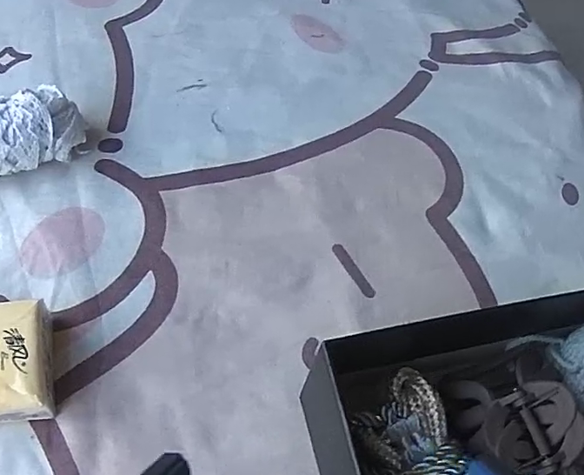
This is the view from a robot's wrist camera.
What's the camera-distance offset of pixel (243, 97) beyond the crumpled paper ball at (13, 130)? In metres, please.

Approx. 0.077 m.

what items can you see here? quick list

crumpled whitish bundle, yellow packet, black box with hair accessories, printed cloth

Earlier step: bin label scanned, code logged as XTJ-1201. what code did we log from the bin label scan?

The logged bin label code was XTJ-1201.

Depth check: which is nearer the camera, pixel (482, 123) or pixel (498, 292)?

Pixel (498, 292).

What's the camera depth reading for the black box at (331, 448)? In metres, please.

Approx. 0.255 m.

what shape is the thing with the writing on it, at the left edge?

It looks like a rectangular block with slightly rounded edges.

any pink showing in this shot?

yes, there is

